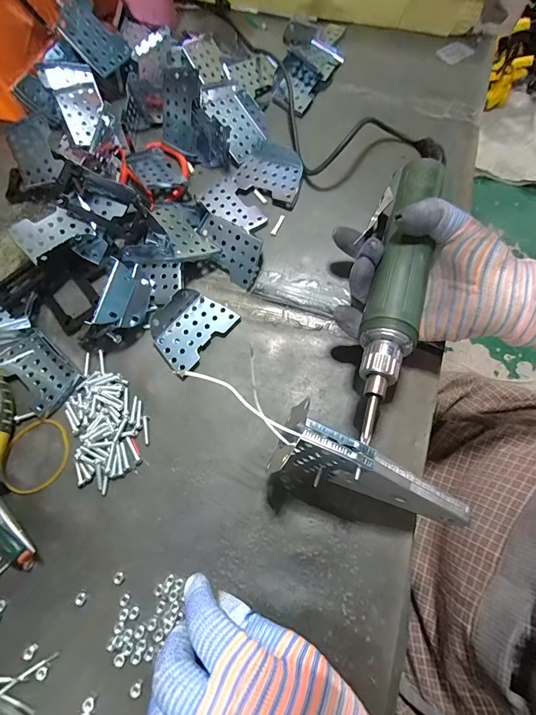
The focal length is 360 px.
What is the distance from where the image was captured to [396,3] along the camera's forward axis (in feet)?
1.395

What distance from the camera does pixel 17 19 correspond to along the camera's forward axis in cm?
36.3

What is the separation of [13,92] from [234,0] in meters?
0.307

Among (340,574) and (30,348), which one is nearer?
(340,574)

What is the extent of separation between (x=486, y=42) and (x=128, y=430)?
0.609 meters

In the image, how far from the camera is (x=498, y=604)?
10.53 inches

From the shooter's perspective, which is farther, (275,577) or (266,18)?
(266,18)

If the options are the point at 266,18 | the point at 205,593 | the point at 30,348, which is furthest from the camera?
the point at 266,18

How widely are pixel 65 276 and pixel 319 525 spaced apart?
312mm

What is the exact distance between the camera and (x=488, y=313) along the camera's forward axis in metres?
0.248

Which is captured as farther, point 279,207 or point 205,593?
point 279,207

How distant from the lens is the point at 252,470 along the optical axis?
0.896ft

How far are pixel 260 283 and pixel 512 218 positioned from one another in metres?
1.425

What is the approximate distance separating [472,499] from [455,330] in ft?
0.592

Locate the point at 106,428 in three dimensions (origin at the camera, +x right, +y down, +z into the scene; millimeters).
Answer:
(-127, 56, 281)

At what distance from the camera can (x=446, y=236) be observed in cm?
26.2

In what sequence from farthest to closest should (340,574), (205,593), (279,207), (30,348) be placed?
(279,207)
(30,348)
(340,574)
(205,593)

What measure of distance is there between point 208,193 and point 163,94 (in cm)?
11.1

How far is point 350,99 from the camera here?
41.5cm

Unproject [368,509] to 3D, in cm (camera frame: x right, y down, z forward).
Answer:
(7.3, 11.1, 26.2)

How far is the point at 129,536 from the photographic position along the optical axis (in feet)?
0.853

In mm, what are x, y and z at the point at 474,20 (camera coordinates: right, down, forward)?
(246, -402, 428)

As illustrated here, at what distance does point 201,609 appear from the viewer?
20.7cm
